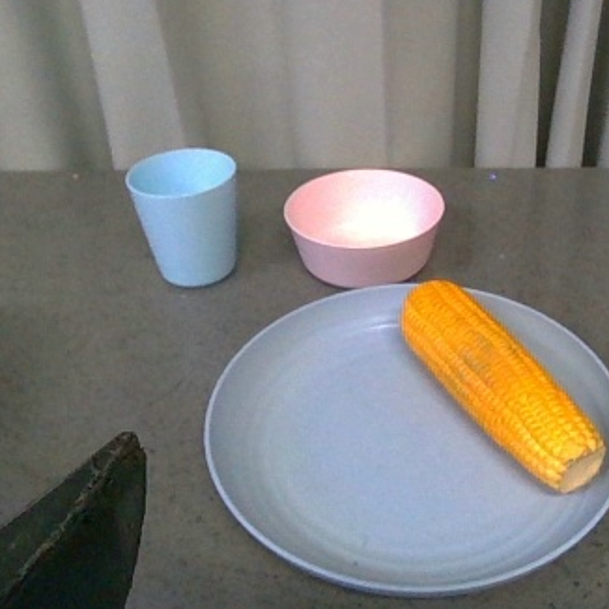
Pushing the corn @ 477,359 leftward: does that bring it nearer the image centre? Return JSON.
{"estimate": "yes"}
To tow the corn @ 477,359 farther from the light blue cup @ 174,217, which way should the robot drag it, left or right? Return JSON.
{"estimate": "right"}
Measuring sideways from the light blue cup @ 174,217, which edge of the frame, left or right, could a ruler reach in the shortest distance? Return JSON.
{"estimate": "left"}
